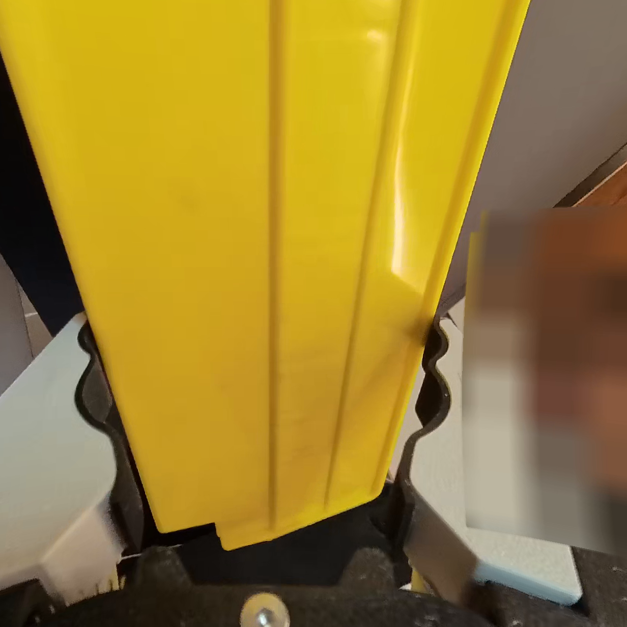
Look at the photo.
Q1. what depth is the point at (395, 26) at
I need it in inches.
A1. 4

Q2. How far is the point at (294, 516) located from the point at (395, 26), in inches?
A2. 7

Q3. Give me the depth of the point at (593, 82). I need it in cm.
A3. 57

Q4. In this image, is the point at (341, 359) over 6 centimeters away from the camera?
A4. Yes.

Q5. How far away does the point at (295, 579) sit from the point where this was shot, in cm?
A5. 22

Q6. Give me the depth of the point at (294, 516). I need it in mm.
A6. 180

